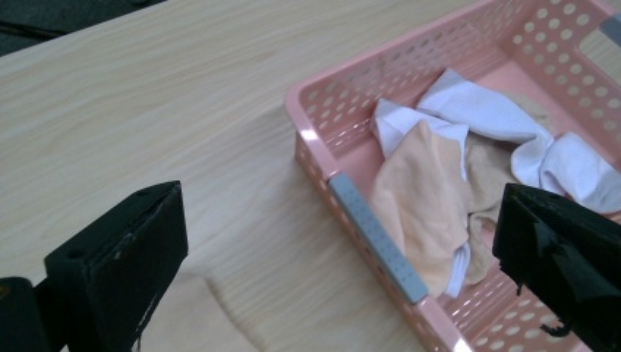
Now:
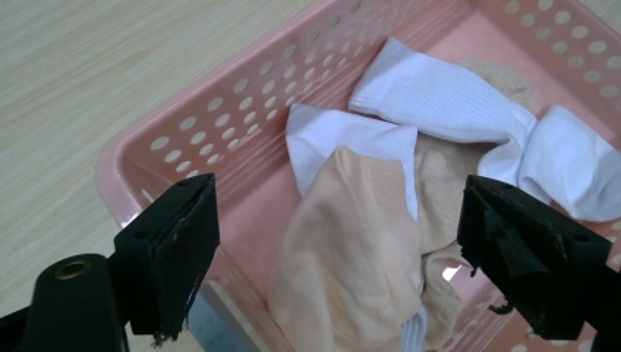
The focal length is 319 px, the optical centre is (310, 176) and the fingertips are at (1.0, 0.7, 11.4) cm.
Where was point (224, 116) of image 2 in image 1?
[331, 98]
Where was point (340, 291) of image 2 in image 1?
[412, 218]
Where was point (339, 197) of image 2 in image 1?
[421, 151]
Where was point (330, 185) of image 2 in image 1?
[415, 144]
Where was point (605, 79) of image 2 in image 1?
[607, 116]
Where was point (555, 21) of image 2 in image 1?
[570, 71]
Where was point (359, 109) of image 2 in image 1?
[425, 110]
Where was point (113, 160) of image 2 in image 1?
[295, 94]
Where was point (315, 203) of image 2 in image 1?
[403, 154]
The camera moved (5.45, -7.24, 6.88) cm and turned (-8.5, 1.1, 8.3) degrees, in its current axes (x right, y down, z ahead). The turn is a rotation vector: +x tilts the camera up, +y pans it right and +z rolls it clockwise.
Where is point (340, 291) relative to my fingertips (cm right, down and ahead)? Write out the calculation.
Same point in image 1: (412, 218)
Lens distortion: small
With the camera's turn undone = (412, 218) rotated by (8.5, -1.1, -8.3) degrees = (406, 156)
Disparity in y = 156 − 291 = -135 px
Pixels from centre = 156 − 176 = -20 px
Depth = (focal length × move down − pixels from centre × move ahead) ÷ disparity = (319 × (-7.24) − (-20) × 6.88) ÷ (-135) = (-2309.56 − (-137.6)) ÷ (-135) = -2171.96 ÷ (-135) = 16.1 cm
Right of the camera = (x − centre x) × depth ÷ focal length = (340 − 310) × 16.1 ÷ 319 = 1.5 cm
Down from the camera = (y − centre y) × depth ÷ focal length = (291 − 176) × 16.1 ÷ 319 = 5.8 cm
From the fingertips = (right, down, depth) − fingertips = (1.5, 5.8, 16.1) − (1.0, 0.7, 11.4) = (0.5, 5.1, 4.7) cm
Between the fingers? no
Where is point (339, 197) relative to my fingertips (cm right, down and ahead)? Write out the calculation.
Same point in image 1: (421, 151)
Lens distortion: small
With the camera's turn undone = (421, 151) rotated by (8.5, -1.1, -8.3) degrees = (409, 87)
Disparity in y = 87 − 197 = -110 px
Pixels from centre = 87 − 176 = -89 px
Depth = (focal length × move down − pixels from centre × move ahead) ÷ disparity = (319 × (-7.24) − (-89) × 6.88) ÷ (-110) = (-2309.56 − (-612.32)) ÷ (-110) = -1697.24 ÷ (-110) = 15.4 cm
Right of the camera = (x − centre x) × depth ÷ focal length = (339 − 310) × 15.4 ÷ 319 = 1.4 cm
Down from the camera = (y − centre y) × depth ÷ focal length = (197 − 176) × 15.4 ÷ 319 = 1.0 cm
From the fingertips = (right, down, depth) − fingertips = (1.4, 1.0, 15.4) − (1.0, 0.7, 11.4) = (0.4, 0.3, 4.0) cm
Between the fingers? no
